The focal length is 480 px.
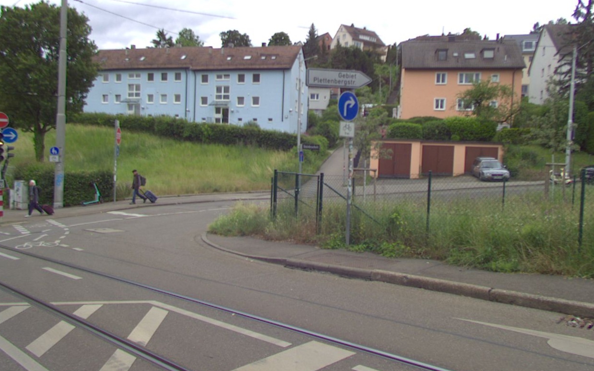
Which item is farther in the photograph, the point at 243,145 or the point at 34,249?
the point at 243,145

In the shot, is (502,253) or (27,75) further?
(27,75)

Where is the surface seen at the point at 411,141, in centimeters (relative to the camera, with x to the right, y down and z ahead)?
(841, -318, 3550)

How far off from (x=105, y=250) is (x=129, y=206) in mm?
12503

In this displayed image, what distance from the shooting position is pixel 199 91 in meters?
59.3

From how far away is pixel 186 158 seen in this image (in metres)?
38.8

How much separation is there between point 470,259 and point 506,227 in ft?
2.73

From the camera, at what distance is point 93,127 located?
49.0 metres

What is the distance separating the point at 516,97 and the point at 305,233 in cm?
4839

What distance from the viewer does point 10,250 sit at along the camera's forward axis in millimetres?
10854

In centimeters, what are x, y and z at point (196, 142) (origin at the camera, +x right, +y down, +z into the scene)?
(-988, -410, 4654)

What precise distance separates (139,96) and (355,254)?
191 ft

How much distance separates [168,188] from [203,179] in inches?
111

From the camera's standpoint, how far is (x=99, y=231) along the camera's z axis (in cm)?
1455

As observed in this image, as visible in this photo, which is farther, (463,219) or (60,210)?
(60,210)

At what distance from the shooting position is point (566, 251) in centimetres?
760

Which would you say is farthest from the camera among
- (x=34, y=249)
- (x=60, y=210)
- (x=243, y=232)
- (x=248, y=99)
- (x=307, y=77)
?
(x=248, y=99)

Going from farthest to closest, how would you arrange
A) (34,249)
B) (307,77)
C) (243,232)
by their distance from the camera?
(243,232)
(34,249)
(307,77)

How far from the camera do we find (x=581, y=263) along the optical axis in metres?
7.37

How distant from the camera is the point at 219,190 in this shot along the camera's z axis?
1115 inches

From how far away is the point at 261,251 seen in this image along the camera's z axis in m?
10.2

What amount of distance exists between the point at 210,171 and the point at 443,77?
105ft

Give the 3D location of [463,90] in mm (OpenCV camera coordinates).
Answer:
(18287, -10233, 53162)
